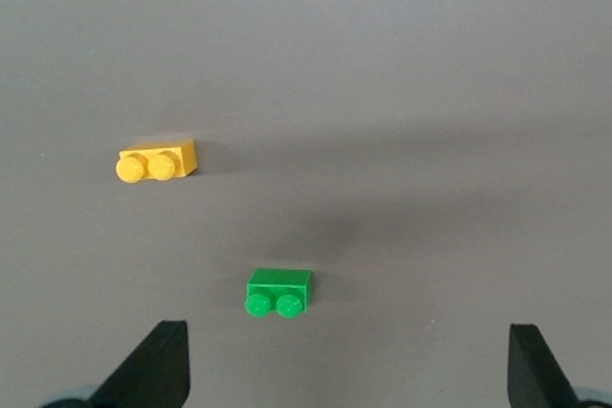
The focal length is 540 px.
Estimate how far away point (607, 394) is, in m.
0.631
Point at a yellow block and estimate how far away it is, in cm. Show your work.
Position in the image: (150, 159)
Edges: (116, 165), (196, 158)
Size in the image = √((196 − 116)² + (165 − 158)²) = 80 px
Real size ≈ 7.5 cm
Distance from the camera = focal length × real size / size in the image = 540 × 7.5 / 80 = 50.6 cm
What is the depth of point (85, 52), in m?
0.551
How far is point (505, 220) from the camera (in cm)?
58.9
